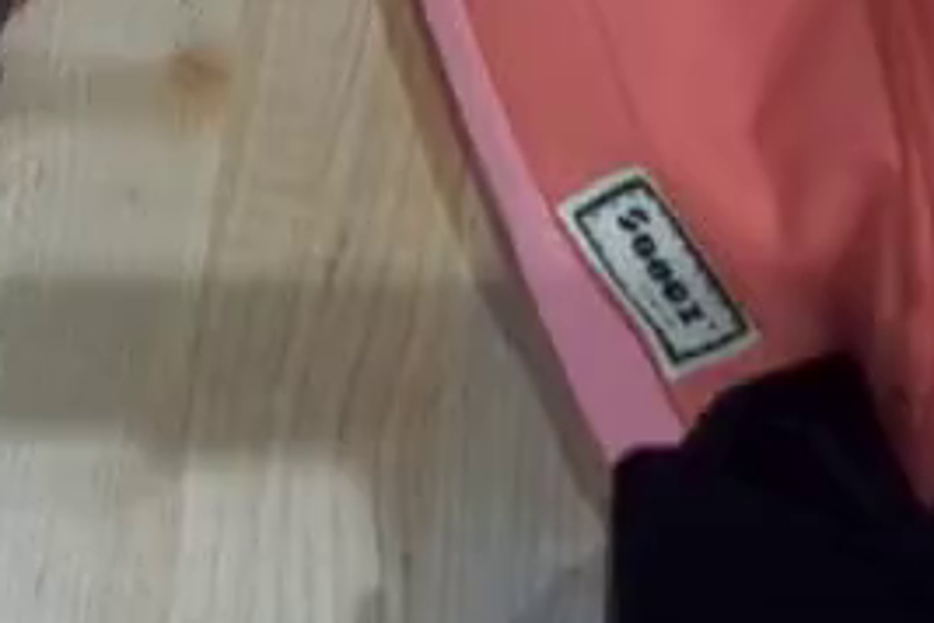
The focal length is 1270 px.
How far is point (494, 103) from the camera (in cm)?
20.8
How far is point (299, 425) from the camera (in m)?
0.24
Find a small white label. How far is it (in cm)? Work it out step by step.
Position in the image: (683, 309)
Opposite edges: (598, 184), (714, 359)
Apparent span = √((714 − 598)² + (359 − 184)²) = 210 px
True span ≈ 3.3 cm
Depth = focal length × true span ÷ apparent span = 1270 × 3.3 ÷ 210 = 20.0 cm
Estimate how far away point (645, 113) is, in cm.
19.6
